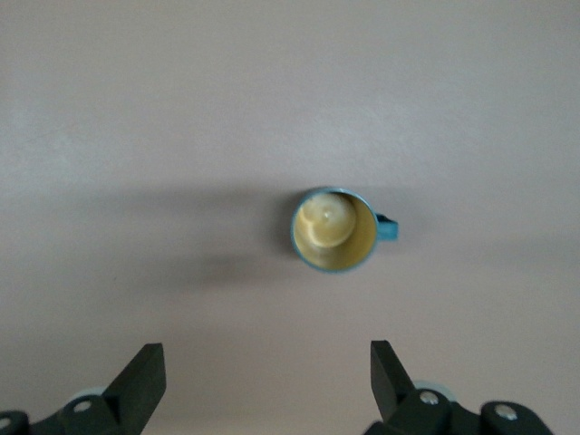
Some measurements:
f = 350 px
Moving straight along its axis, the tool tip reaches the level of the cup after 0.265m.
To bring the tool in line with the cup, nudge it right.
